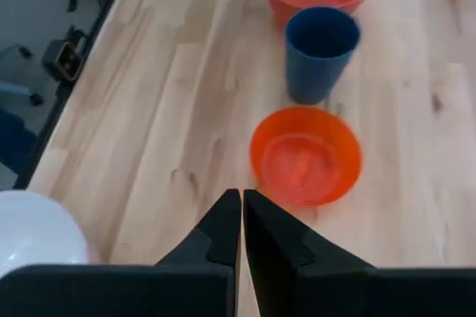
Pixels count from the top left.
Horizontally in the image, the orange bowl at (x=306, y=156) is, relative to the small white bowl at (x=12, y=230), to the right.
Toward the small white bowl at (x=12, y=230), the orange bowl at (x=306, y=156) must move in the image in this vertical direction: down.
